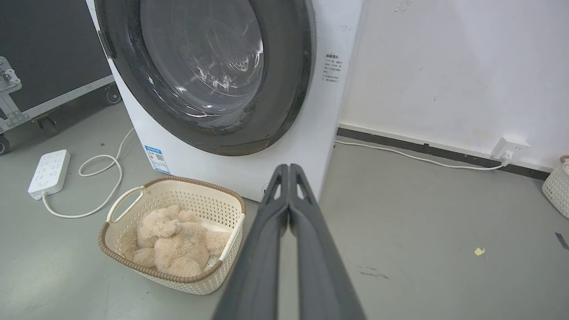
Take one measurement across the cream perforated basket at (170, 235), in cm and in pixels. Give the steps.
True size ~ 25.4 cm
Opposite edges: (153, 280), (193, 180)
Size in the image = sqrt((193 - 153)**2 + (280 - 180)**2) = 108 px
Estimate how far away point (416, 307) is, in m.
0.516
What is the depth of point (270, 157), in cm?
56.4
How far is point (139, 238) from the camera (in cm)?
52.8
